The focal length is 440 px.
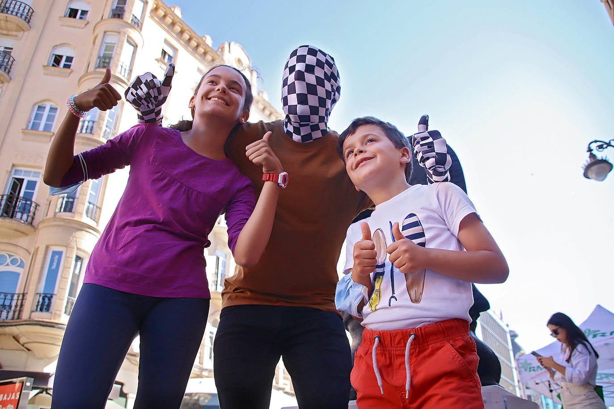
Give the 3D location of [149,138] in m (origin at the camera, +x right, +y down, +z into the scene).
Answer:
(-0.70, -0.29, 1.97)

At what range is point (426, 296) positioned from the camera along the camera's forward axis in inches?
54.8

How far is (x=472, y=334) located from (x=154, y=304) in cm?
166

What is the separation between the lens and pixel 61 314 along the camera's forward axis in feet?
38.7

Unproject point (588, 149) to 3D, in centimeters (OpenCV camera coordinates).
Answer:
(500, -97, 790)

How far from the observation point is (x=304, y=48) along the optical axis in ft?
6.91

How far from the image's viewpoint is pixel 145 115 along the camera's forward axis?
2.02m

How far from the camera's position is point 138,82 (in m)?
1.97

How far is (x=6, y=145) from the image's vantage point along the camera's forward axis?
1382cm

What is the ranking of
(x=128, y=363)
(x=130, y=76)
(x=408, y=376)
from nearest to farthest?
(x=408, y=376), (x=128, y=363), (x=130, y=76)

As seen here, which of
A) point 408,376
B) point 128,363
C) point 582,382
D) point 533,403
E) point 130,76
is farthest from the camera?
point 130,76

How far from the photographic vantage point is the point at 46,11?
53.7 ft

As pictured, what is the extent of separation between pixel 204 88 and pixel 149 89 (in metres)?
0.25

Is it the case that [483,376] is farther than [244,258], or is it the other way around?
[483,376]

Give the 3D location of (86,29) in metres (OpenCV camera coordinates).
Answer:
(-8.11, -6.42, 16.33)

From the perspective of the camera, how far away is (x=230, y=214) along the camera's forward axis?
1.85 m

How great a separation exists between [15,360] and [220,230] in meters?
7.61

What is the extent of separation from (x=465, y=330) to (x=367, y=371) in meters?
0.33

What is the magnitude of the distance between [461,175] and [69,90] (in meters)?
16.0

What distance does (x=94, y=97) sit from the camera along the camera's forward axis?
1717 mm

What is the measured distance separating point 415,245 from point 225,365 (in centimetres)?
88

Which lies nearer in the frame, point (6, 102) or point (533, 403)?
point (533, 403)

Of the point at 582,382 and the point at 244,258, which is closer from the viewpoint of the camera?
the point at 244,258
